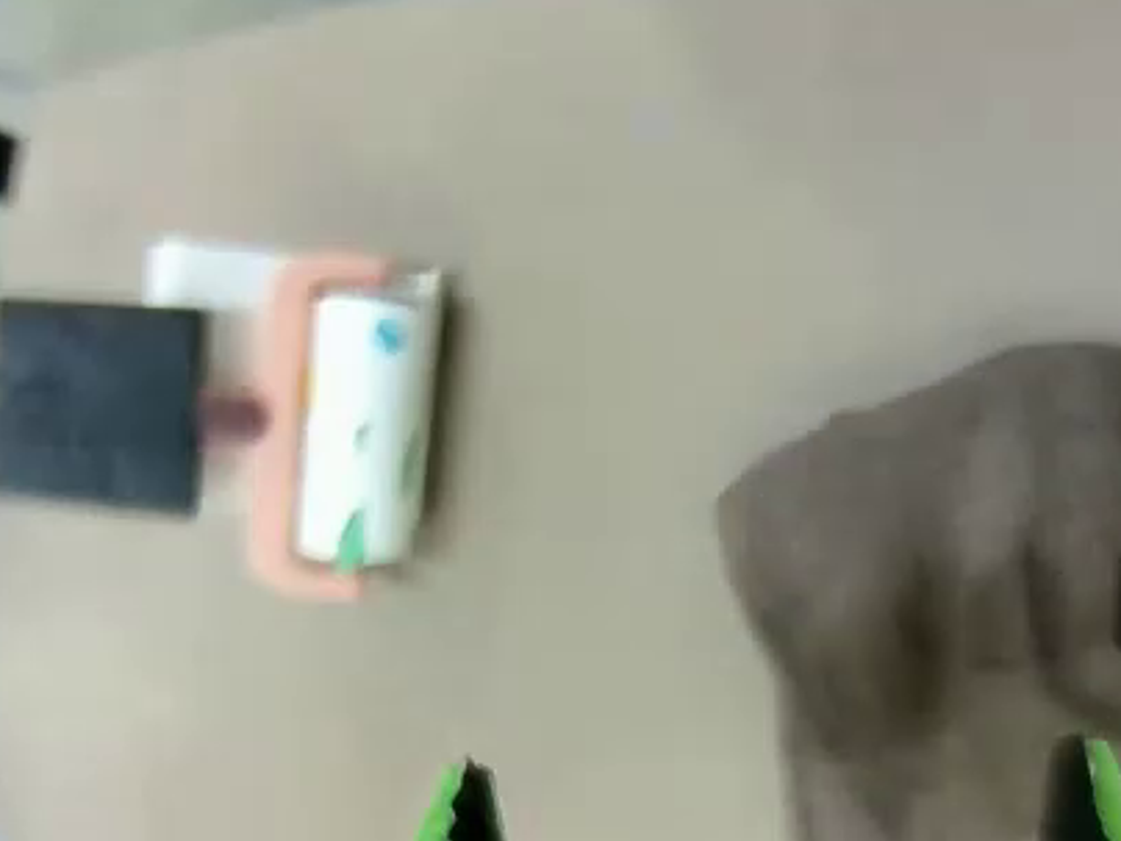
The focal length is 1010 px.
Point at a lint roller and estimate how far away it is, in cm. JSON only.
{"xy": [348, 326], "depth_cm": 36.1}
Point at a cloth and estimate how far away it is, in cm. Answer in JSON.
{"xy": [947, 562], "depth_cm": 28.3}
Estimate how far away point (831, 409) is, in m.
0.317
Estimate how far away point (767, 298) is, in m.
0.330
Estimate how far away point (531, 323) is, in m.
0.386
